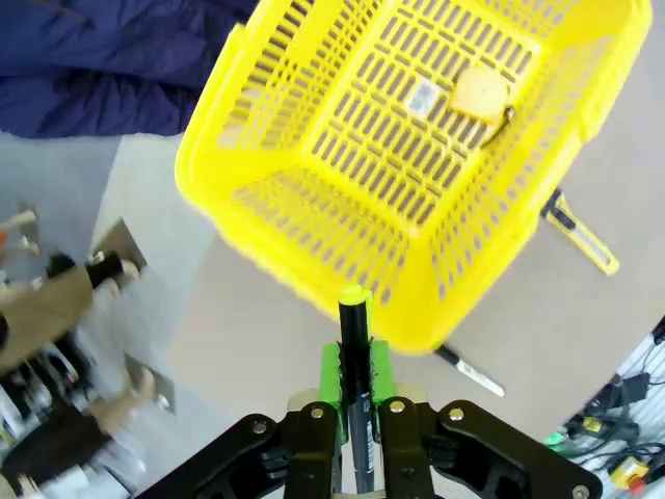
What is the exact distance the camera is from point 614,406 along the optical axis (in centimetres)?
54.5

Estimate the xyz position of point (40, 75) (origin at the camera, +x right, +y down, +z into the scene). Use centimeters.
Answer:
(-34.8, -21.3, 31.5)

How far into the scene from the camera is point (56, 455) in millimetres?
1169

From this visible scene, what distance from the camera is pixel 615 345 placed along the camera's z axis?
1.336ft

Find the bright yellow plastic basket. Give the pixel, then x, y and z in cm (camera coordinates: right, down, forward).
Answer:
(313, 218), at (-1.7, -3.3, 35.4)

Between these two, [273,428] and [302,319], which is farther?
[302,319]

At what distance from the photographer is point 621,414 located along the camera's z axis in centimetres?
54.0

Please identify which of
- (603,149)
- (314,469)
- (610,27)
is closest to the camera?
(314,469)

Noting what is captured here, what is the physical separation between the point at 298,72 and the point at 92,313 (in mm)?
2280

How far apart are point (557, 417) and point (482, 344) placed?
0.19 meters

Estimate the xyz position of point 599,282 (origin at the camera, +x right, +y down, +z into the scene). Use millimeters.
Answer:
(342, 36, 395)

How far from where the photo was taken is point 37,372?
1.81m

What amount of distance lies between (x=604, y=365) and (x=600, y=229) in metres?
0.20

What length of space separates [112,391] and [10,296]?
995 millimetres

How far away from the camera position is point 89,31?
295 millimetres

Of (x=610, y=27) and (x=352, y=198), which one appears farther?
(x=352, y=198)

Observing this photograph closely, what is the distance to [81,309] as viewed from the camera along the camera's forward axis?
149.5 cm

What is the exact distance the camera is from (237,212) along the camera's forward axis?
0.31 metres
